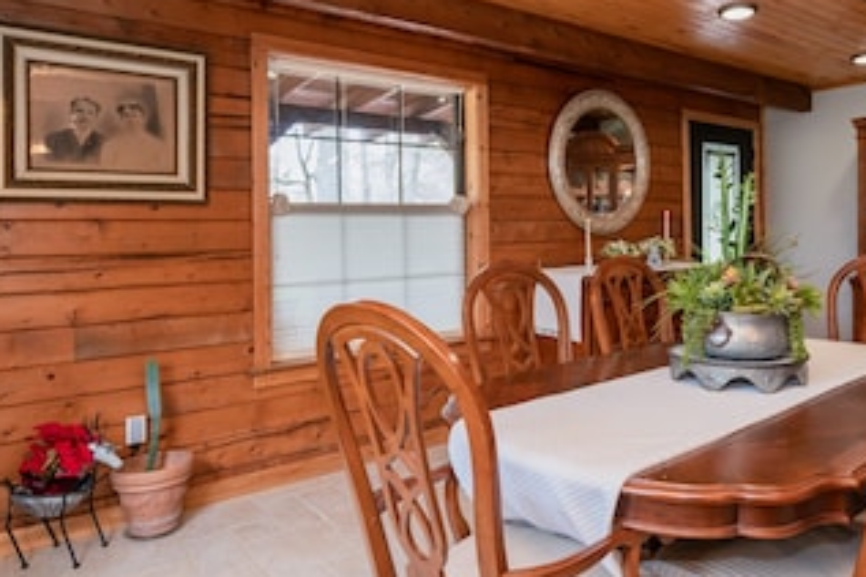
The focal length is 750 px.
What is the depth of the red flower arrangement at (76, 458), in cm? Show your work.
Edges: (19, 463), (123, 463)
Real size ≈ 36.8 cm
Apparent size = 123 - 19 = 104 px
Distance = focal length · real size / apparent size = 750 · 36.8 / 104 = 265.4 cm
